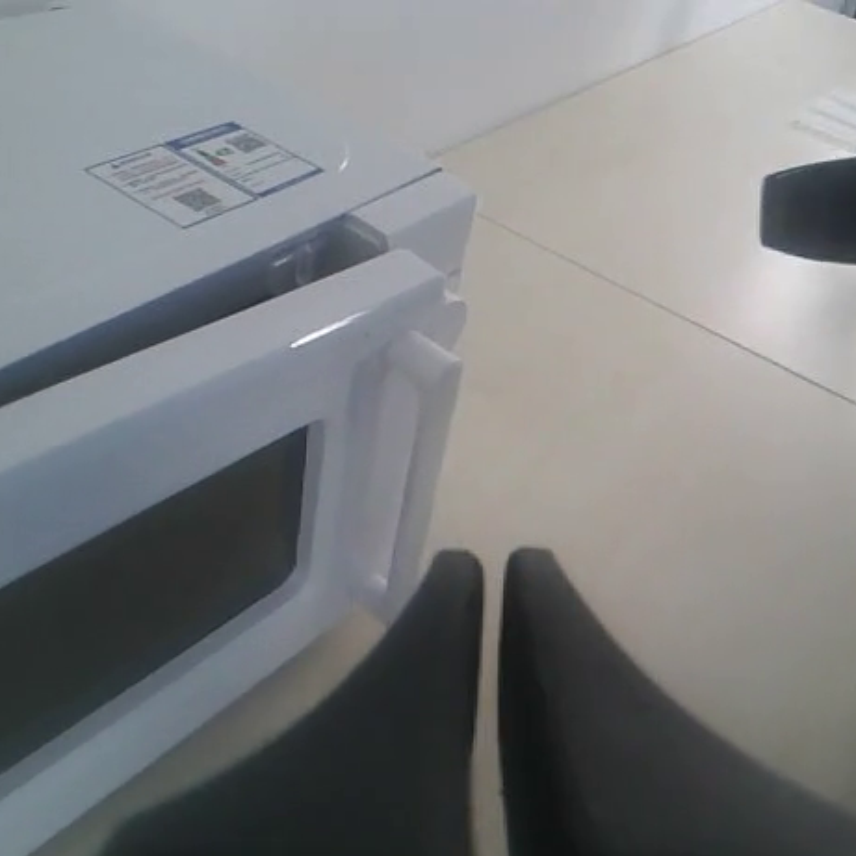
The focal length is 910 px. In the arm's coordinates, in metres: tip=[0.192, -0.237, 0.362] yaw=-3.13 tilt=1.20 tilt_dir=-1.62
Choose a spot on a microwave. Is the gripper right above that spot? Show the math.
Microwave: pixel (221, 520)
Where the gripper would land: below the image
Error right in the image ≈ -0.093 m
Error up in the image ≈ 0.194 m
Image right, in the arm's axes = (cos(yaw), sin(yaw)) = (cos(-3.13), sin(-3.13)) = (-1.000, -0.012)
Image up, in the arm's axes = (-sin(yaw), cos(yaw)) = (0.012, -1.000)
Move = error right × image right + error up × image up = -0.093 × (-1.000, -0.012) + 0.194 × (0.012, -1.000) = (0.095, -0.193) m
Target = tip + move = (0.192, -0.237) + (0.095, -0.193) = (0.287, -0.430) m
Distance to move = √(0.095² + (-0.193)²) = 0.215 m
Lined up (within 0.02 m)? 0.215 ≥ 0.02, so no
